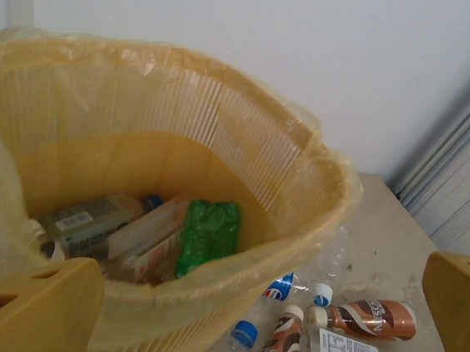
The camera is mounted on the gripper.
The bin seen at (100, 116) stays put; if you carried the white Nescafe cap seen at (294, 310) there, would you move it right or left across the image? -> left
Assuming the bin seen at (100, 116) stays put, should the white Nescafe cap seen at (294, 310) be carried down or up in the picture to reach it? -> up
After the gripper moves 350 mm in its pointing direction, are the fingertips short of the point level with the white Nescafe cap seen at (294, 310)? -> nope
